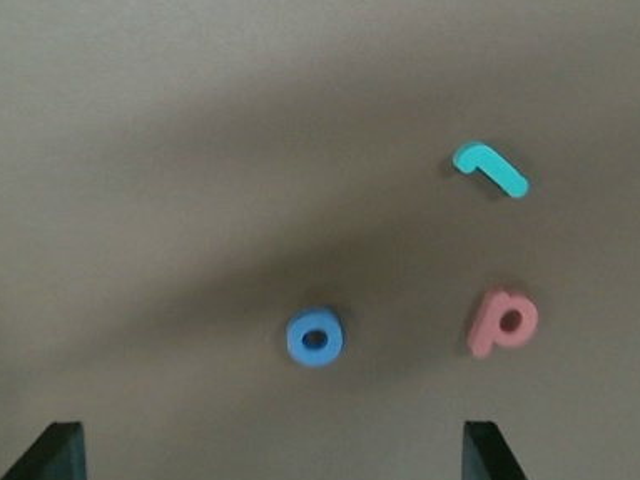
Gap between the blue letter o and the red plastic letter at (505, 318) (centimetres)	5.8
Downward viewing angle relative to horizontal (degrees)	71
